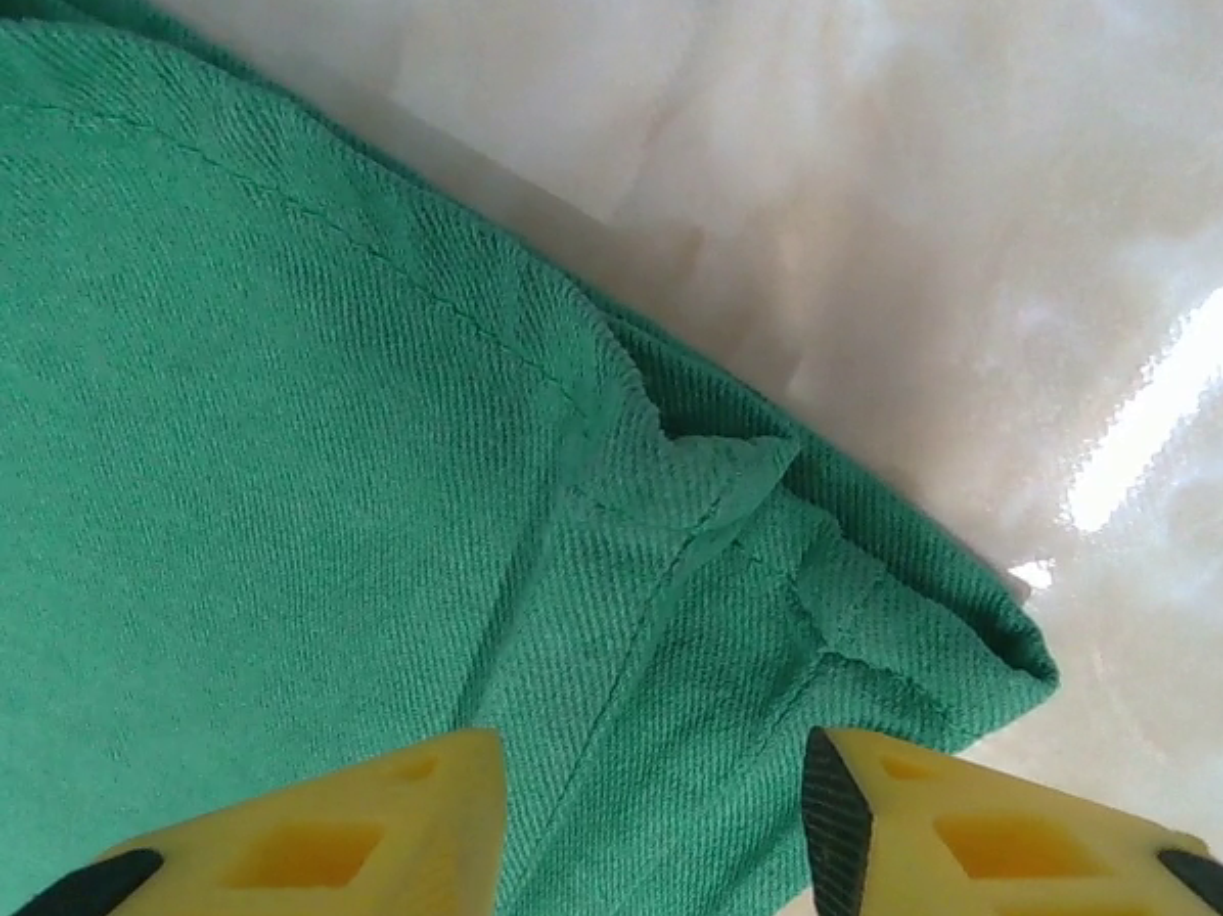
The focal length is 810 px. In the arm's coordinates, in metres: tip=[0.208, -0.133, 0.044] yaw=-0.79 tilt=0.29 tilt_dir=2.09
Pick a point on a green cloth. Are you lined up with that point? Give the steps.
Green cloth: at (356, 489)
Spot straight below the gripper: (719, 611)
Gap right in the image ≈ -0.059 m
Gap up in the image ≈ 0.015 m
Image right, in the arm's axes = (cos(yaw), sin(yaw)) = (cos(-0.79), sin(-0.79)) = (0.704, -0.710)
Image up, in the arm's axes = (-sin(yaw), cos(yaw)) = (0.710, 0.704)
Move = gap right · image right + gap up · image up = -0.059 · (0.704, -0.710) + 0.015 · (0.710, 0.704) = (-0.031, 0.052) m
Goal = tip + move = (0.208, -0.133) + (-0.031, 0.052) = (0.177, -0.081) m
Distance to move = √((-0.031)² + 0.052²) = 0.061 m
Lined up (within 0.02 m)? 0.061 ≥ 0.02, so no
